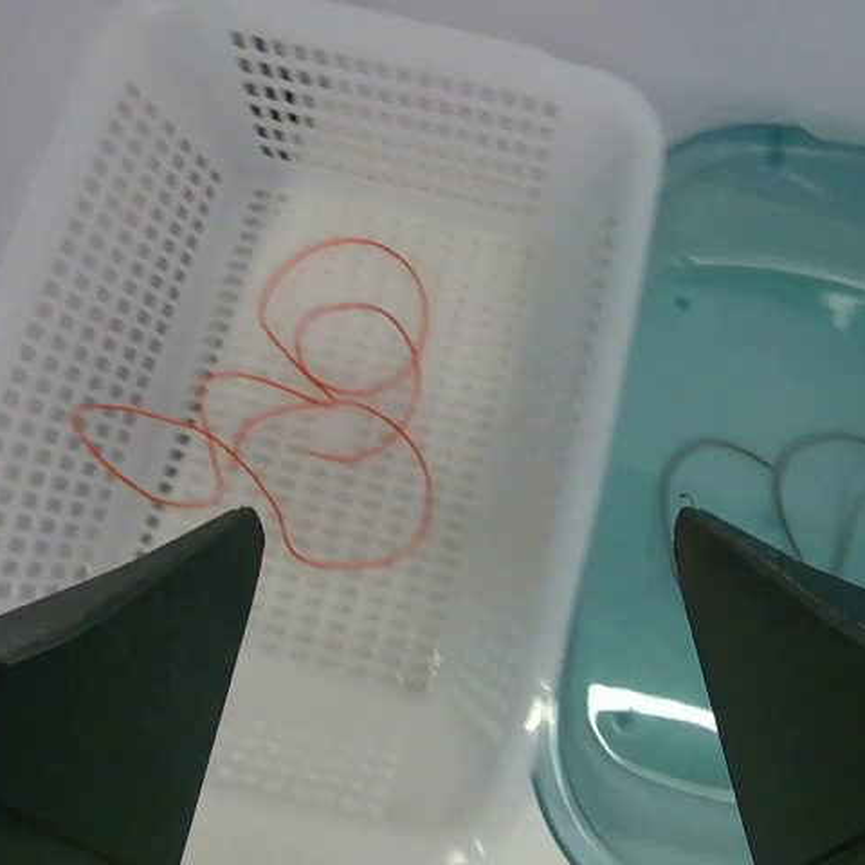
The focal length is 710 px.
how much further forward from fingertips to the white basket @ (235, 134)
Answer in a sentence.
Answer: Depth-wise, along the approach, the white basket @ (235, 134) lies in front of the fingers by 30.1 cm.
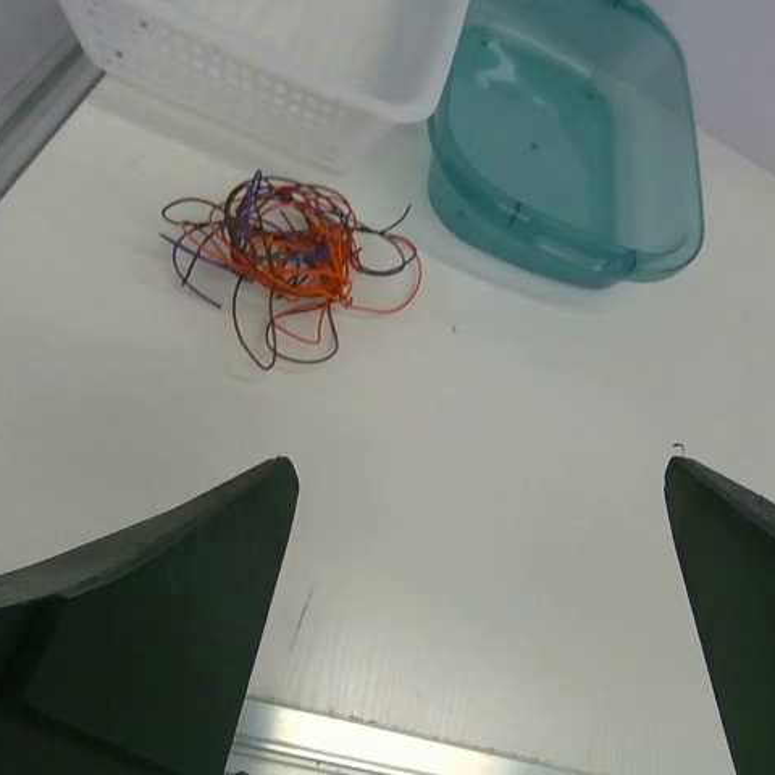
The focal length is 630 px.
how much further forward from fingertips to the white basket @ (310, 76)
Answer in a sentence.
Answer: Depth-wise, along the approach, the white basket @ (310, 76) lies in front of the fingers by 31.5 cm.
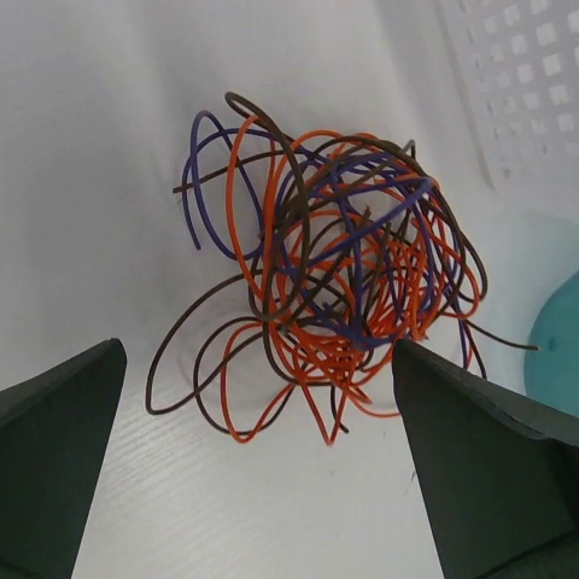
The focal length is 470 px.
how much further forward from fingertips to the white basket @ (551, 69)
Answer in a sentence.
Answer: Depth-wise, along the approach, the white basket @ (551, 69) lies in front of the fingers by 7.5 cm.
